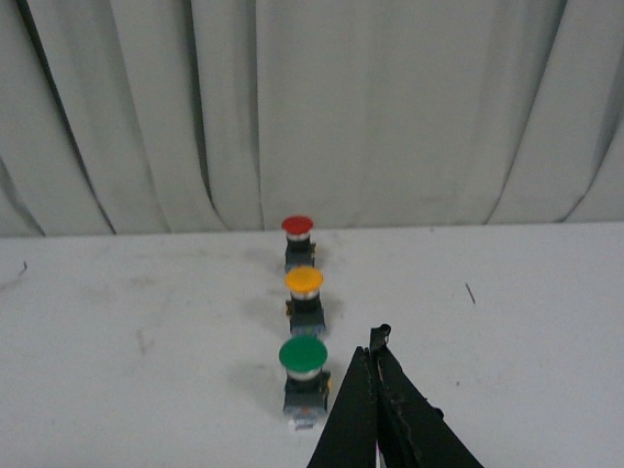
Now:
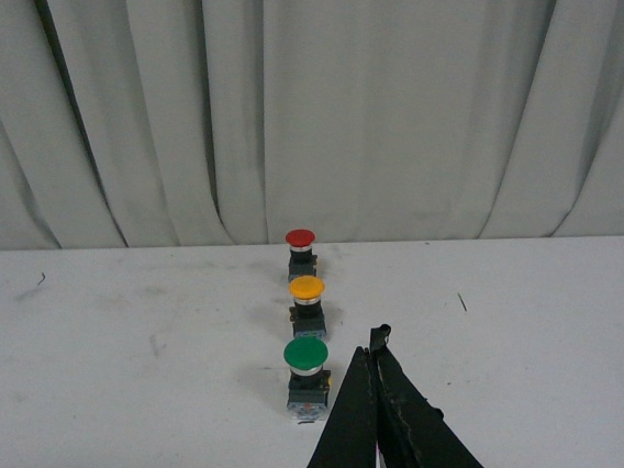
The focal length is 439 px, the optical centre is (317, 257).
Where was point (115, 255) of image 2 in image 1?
[102, 243]
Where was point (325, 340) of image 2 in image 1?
[324, 336]
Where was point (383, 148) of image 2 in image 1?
[387, 128]
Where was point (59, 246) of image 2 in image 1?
[43, 233]
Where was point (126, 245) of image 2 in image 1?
[114, 232]
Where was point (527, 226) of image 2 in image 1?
[538, 212]
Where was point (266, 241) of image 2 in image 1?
[261, 226]
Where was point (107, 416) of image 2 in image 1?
[88, 421]
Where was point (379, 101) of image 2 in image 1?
[383, 76]
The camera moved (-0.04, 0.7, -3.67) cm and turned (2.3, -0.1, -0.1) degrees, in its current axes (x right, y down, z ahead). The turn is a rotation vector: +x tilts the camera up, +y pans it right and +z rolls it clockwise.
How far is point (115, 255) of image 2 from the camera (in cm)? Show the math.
Same point in image 1: (102, 243)
Lens distortion: small
Corrected for the turn = (102, 243) rotated by (-2.3, 0.1, 0.1) degrees = (103, 260)
Disparity in x = 103 − 115 = -12 px
Pixels from centre = 103 − 317 = -214 px
Depth = (focal length × move right − pixels from centre × move ahead) / disparity = (439 × (-0.04) − (-214) × (-3.67)) / (-12) = (-17.56 − 785.38) / (-12) = -802.94 / (-12) = 66.9 cm
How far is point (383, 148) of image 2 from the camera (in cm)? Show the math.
Same point in image 1: (387, 128)
Lens distortion: small
Corrected for the turn = (387, 128) rotated by (-2.3, 0.1, 0.1) degrees = (387, 147)
Disparity in x = 387 − 383 = 4 px, too small to triangulate
Depth ≈ 58.8 cm
